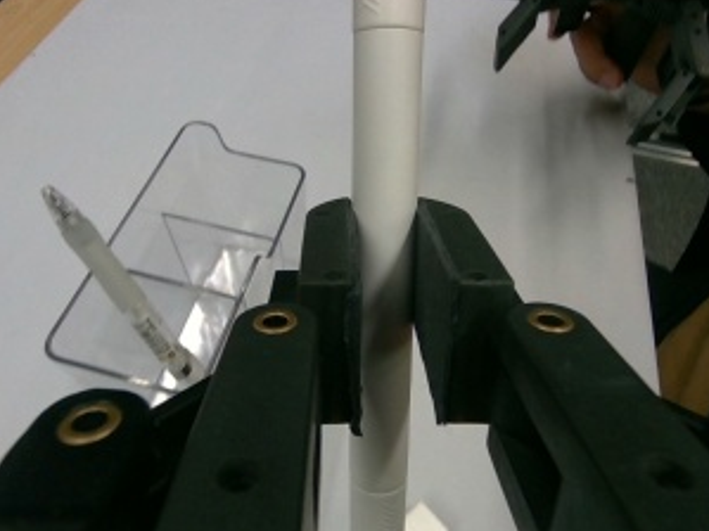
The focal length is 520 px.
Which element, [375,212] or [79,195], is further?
[79,195]

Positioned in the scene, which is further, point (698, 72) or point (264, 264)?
point (698, 72)

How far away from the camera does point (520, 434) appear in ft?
0.255

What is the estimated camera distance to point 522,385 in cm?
7.1

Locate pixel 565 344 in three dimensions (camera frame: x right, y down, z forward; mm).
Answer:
(29, 11, 71)

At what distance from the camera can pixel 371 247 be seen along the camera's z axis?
102 mm

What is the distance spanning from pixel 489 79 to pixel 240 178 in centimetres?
26.9

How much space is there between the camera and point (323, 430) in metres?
0.273

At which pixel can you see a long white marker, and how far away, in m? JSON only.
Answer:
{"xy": [387, 162], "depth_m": 0.097}

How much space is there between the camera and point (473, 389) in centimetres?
8.6

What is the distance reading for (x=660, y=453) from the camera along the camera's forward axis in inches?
2.11

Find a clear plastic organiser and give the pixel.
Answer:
(183, 235)

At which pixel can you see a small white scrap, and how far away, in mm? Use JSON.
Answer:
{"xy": [428, 529], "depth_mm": 230}

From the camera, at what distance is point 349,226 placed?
3.90 inches

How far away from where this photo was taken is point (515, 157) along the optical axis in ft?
1.288

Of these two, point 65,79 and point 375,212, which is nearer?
point 375,212

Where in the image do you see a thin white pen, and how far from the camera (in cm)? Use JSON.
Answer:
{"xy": [115, 278], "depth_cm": 19.7}

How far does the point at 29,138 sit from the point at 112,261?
0.834ft

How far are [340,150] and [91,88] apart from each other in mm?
212

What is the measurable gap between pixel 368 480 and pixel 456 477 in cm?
16.6

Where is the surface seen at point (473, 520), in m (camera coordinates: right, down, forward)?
(0.058, 0.124, 0.250)
